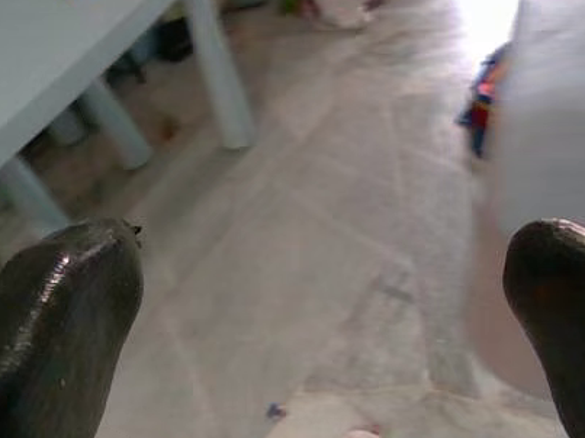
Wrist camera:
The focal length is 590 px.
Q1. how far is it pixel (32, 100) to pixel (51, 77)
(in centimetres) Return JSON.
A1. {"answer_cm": 4.8}

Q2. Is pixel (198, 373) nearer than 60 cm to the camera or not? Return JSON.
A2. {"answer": false}

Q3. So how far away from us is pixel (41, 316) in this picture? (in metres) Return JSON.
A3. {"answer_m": 0.067}

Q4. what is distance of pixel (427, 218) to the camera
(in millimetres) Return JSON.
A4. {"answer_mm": 1113}

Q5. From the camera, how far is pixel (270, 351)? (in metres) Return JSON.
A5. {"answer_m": 0.978}

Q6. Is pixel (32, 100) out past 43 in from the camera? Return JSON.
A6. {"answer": false}

